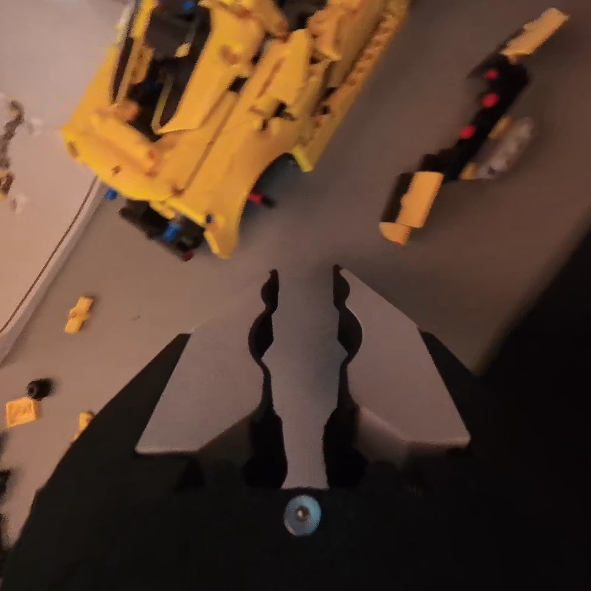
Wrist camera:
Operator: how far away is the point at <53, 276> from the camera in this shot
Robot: It's about 223 mm away.
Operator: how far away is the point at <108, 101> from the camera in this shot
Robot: It's about 153 mm away.
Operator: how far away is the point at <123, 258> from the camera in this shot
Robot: It's about 208 mm away.
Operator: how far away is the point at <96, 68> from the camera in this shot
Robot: It's about 220 mm away.
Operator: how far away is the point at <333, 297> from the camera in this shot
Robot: It's about 165 mm away.
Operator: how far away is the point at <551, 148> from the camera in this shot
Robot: It's about 142 mm away.
